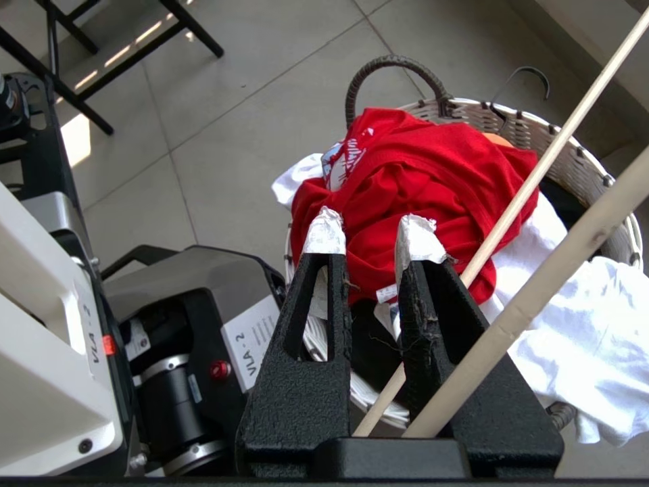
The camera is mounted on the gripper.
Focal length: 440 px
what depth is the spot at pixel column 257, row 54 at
roughly 44.7 in
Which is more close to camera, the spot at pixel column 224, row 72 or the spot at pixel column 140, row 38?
the spot at pixel column 224, row 72
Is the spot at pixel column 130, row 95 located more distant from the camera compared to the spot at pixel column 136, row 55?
yep
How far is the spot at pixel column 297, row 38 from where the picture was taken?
roughly 43.1 in
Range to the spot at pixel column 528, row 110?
roughly 31.5 in
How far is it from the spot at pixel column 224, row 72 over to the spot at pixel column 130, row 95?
roughly 13.3 in
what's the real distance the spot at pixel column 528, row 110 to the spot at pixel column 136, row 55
roughly 36.9 in
